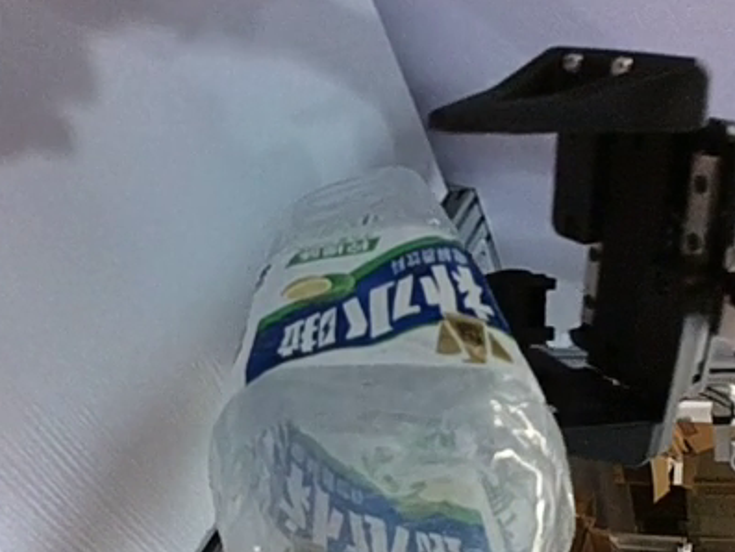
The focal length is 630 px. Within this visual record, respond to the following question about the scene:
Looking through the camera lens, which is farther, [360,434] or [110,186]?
[110,186]

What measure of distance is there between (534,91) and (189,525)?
360 mm

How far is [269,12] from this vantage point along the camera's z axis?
0.509 meters

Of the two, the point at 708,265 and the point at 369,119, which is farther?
the point at 369,119

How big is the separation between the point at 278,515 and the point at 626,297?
0.166 m

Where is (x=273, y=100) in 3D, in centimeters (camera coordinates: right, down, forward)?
(-7.8, -14.5, 50.6)

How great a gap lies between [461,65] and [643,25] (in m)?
0.213

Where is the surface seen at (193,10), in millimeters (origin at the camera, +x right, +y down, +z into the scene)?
(-131, -201, 437)

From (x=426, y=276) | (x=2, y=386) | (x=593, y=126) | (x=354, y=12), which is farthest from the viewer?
(x=354, y=12)

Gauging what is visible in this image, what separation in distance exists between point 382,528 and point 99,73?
0.371 metres

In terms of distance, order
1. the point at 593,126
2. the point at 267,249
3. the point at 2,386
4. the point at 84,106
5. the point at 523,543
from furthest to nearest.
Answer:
the point at 267,249 → the point at 84,106 → the point at 2,386 → the point at 593,126 → the point at 523,543

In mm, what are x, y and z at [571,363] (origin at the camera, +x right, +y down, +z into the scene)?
(86, 36, 255)

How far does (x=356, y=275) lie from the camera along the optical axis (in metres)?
0.133

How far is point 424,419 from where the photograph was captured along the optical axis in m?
0.099

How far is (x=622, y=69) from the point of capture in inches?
6.89

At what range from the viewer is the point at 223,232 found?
0.453m

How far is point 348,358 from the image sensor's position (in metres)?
0.110

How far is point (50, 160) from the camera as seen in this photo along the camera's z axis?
33.9 cm

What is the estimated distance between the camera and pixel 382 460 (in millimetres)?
95

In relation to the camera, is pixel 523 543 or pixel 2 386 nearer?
pixel 523 543

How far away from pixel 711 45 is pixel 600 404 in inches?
20.83

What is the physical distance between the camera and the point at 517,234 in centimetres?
81.8

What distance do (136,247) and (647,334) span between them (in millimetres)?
310
